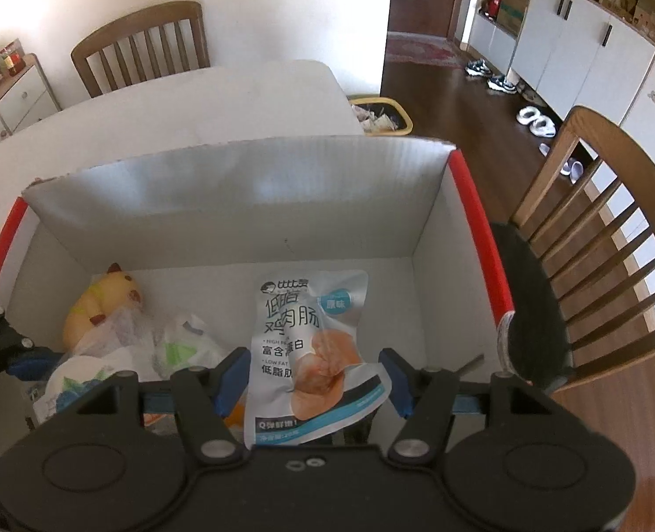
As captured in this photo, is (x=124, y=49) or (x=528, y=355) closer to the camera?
(x=528, y=355)

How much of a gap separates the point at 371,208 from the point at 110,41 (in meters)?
1.08

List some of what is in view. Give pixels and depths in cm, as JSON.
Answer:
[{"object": "white chicken sausage pouch", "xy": [310, 334], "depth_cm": 15.6}, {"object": "yellow plush toy", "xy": [99, 312], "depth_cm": 17.0}, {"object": "yellow basket", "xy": [385, 114], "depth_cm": 113.8}]

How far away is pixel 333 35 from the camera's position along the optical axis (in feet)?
3.01

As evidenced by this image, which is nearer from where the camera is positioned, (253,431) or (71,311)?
(253,431)

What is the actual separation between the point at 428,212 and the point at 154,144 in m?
0.30

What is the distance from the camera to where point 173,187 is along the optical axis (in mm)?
169

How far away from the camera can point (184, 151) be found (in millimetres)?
150

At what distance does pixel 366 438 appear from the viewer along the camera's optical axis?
15.5cm

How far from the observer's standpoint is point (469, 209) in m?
0.14

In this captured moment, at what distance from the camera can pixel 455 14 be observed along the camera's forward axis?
196.6 cm

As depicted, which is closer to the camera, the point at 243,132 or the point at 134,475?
the point at 134,475

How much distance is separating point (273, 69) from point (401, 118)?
2.678 ft

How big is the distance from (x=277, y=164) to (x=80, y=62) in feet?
3.51

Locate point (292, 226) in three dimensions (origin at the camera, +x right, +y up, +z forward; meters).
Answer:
(-0.022, 0.025, 0.208)

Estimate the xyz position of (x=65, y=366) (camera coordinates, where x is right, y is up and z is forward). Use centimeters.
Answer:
(-13.1, -4.9, 12.0)

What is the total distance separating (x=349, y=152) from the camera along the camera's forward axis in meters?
0.16

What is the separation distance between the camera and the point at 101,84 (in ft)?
2.55
